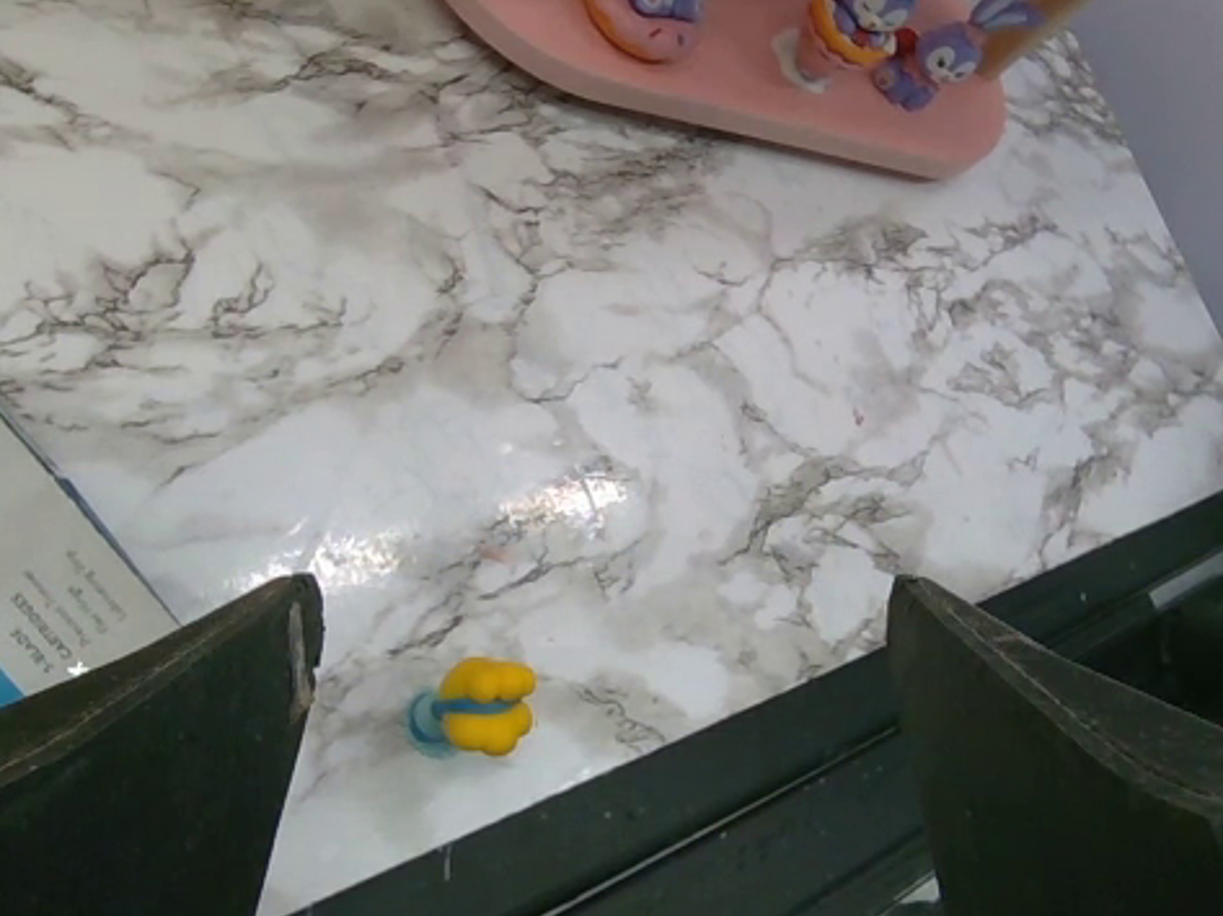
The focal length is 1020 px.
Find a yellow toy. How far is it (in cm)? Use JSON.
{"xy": [477, 712], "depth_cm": 31.3}
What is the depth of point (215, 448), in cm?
34.2
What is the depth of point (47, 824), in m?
0.08
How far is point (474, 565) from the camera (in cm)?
37.9
